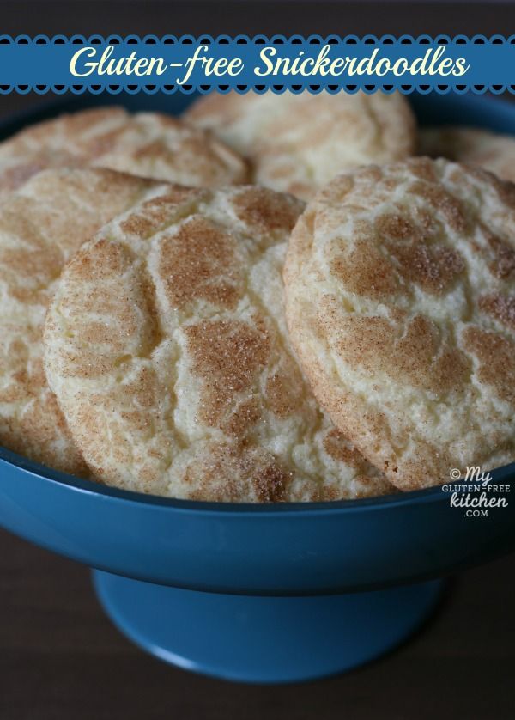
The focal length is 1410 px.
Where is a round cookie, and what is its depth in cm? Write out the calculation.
Pixel: (194, 356)
Edges: (122, 216), (269, 500)
Size in the image = sqrt((269 - 122)^2 + (500 - 216)^2) = 320 px
Actual size ≈ 7.4 cm
Distance from the camera = focal length * actual size / size in the image = 1410 * 7.4 / 320 = 32.6 cm
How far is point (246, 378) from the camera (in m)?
0.327
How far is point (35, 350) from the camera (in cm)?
34.2
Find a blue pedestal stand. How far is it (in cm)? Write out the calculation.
Pixel: (263, 627)
Edges: (113, 622), (412, 630)
Size in the image = sqrt((412 - 113)^2 + (630 - 622)^2) = 299 px
Actual size ≈ 8.0 cm
Distance from the camera = focal length * actual size / size in the image = 1410 * 8.0 / 299 = 37.7 cm
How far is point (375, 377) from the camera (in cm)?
31.9
